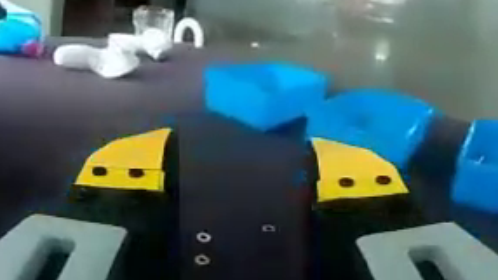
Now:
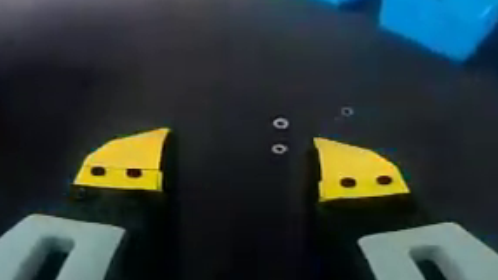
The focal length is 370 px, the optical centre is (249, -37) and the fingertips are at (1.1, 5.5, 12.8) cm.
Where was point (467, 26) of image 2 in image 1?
[394, 145]
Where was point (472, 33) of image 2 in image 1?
[399, 151]
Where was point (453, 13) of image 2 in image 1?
[380, 132]
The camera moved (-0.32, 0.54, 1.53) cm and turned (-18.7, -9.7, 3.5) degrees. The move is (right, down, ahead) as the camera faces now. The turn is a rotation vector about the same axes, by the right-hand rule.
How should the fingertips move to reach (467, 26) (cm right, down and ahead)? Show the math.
In image 1: (394, 145)
Lens distortion: too large to triangulate
Estimated depth ~ 30.2 cm
Right of the camera ~ 20.6 cm
Down from the camera ~ 6.0 cm
Offset = (right, down, depth) - fingertips = (20.6, 6.0, 30.2) - (1.1, 5.5, 12.8) = (19.5, 0.5, 17.4) cm
Would closing now pinch that exact spot? no
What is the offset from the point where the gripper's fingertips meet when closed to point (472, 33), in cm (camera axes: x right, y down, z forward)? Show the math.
In image 1: (399, 151)
Lens distortion: too large to triangulate
Estimated depth ~ 30.3 cm
Right of the camera ~ 21.4 cm
Down from the camera ~ 6.7 cm
Offset = (right, down, depth) - fingertips = (21.4, 6.7, 30.3) - (1.1, 5.5, 12.8) = (20.3, 1.2, 17.5) cm
Would closing now pinch that exact spot? no
